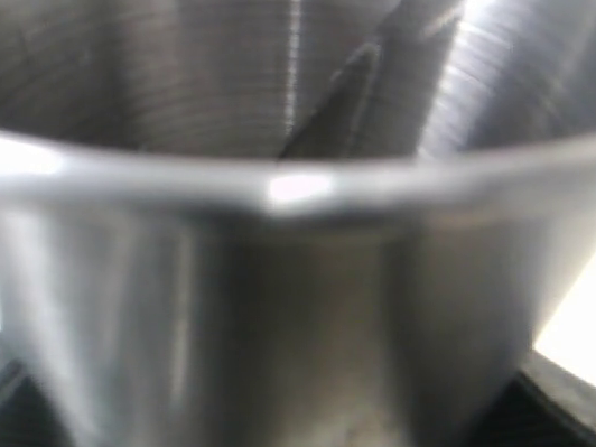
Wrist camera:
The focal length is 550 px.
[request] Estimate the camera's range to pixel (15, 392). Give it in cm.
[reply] 7.7cm
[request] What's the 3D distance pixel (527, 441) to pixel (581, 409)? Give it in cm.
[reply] 1.1cm
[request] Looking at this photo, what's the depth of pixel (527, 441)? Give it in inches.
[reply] 3.3in
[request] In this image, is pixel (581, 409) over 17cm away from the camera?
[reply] No
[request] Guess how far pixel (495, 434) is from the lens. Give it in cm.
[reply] 9.0cm
